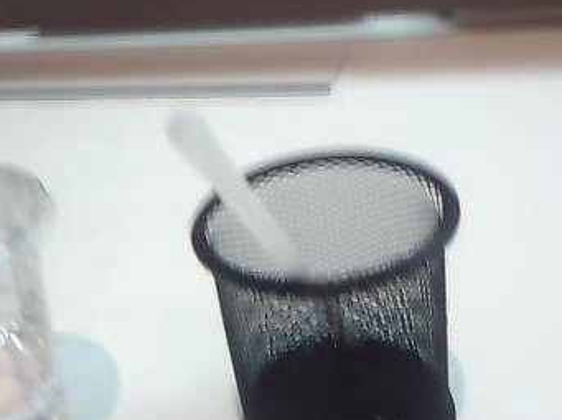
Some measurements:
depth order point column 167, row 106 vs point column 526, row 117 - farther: point column 167, row 106
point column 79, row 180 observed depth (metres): 0.521
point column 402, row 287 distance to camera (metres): 0.235
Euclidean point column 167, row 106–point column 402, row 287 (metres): 0.425
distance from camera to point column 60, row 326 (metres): 0.377
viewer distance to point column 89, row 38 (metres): 0.810
